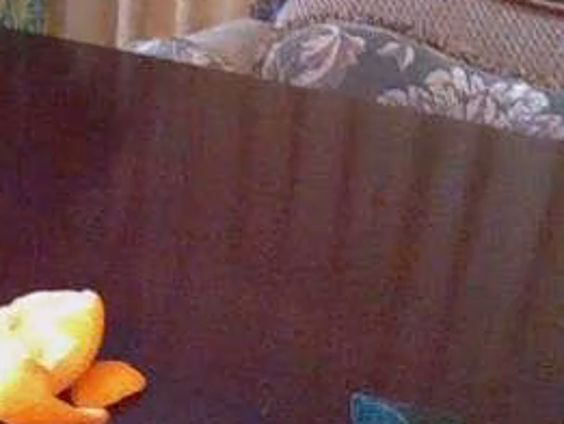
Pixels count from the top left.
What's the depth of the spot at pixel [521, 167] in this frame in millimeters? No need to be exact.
443 mm
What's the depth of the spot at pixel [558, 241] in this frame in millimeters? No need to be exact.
367 mm
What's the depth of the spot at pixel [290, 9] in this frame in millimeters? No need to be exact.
1720 mm
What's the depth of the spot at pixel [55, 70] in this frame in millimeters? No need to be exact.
543 mm
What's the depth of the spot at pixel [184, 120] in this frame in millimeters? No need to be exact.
464 mm
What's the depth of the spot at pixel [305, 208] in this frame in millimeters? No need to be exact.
371 mm
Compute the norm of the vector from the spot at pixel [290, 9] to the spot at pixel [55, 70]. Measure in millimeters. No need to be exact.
1228 mm
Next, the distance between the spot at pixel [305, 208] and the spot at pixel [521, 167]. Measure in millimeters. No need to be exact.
129 mm
